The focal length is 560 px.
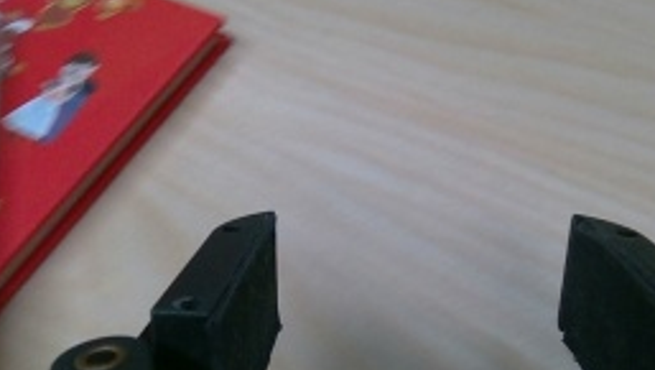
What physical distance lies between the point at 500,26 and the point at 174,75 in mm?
99

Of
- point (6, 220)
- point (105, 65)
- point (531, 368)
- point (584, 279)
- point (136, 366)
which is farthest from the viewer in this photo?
point (105, 65)

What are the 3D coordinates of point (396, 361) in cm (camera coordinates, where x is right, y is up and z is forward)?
(1.5, -3.9, 12.0)

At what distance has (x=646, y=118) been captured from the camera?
0.488 ft

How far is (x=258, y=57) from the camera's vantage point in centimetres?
17.4

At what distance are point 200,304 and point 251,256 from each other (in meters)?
0.014

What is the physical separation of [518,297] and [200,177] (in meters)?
0.087

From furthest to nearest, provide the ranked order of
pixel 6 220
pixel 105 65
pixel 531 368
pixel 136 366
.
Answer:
pixel 105 65
pixel 6 220
pixel 531 368
pixel 136 366

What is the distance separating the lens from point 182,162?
155 mm

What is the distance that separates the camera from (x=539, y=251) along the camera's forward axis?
131 millimetres

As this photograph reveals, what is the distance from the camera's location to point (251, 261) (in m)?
0.081

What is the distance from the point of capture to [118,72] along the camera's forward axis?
6.27 inches

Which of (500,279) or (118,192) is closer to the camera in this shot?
(500,279)

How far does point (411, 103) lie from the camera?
0.521 feet

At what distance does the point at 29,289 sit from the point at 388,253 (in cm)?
8.8

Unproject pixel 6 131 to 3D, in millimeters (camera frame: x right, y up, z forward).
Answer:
(-84, 14, 151)

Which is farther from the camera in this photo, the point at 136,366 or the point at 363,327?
the point at 363,327

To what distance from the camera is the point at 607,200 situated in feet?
0.446

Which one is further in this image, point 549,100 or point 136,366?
point 549,100

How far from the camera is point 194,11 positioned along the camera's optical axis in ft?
0.559

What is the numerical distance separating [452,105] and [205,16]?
77mm

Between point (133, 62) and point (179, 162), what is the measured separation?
3.2cm

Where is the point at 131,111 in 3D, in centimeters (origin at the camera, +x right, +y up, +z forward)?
(-5.2, 1.9, 15.2)
